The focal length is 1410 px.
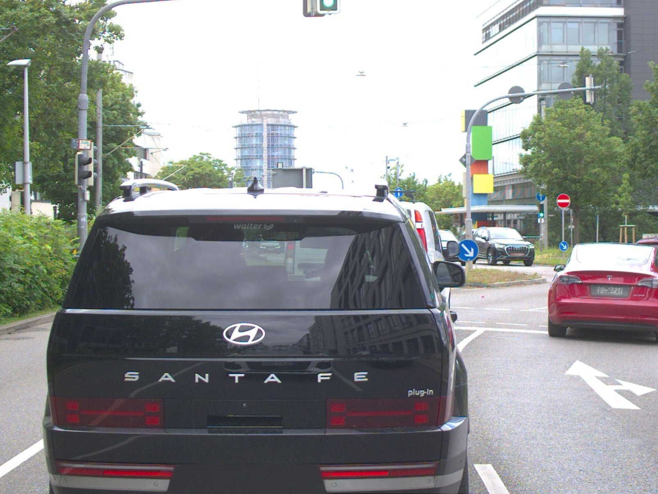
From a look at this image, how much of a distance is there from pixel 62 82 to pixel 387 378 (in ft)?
172

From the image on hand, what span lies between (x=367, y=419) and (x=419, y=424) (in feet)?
0.66

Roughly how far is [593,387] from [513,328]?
27.7 feet

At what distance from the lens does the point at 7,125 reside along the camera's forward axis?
4905 centimetres

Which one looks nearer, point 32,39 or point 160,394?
point 160,394

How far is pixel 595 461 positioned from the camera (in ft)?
31.4

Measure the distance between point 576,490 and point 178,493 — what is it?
3.62 meters

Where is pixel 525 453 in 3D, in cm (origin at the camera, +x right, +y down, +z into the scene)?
(135, 141, 966)

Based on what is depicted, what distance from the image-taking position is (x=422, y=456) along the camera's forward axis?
18.0ft

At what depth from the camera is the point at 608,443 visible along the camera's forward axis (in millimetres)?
10203

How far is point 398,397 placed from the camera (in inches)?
213

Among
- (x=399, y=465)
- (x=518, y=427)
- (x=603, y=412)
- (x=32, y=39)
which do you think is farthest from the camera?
(x=32, y=39)

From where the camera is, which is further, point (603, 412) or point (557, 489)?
point (603, 412)

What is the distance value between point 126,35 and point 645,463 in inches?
1901

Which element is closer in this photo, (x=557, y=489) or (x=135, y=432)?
(x=135, y=432)

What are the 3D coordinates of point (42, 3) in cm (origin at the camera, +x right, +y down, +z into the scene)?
(-1014, -855, 4994)

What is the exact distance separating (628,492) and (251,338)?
3769mm

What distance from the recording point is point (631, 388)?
45.8 ft

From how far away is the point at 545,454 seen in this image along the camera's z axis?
9.78 m

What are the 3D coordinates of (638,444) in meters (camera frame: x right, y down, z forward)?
(2.22, 1.40, 10.08)

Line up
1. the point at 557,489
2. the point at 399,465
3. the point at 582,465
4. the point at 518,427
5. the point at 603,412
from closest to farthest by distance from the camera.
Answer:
the point at 399,465 → the point at 557,489 → the point at 582,465 → the point at 518,427 → the point at 603,412

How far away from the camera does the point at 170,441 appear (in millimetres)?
5473

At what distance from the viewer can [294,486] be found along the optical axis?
5.44 metres
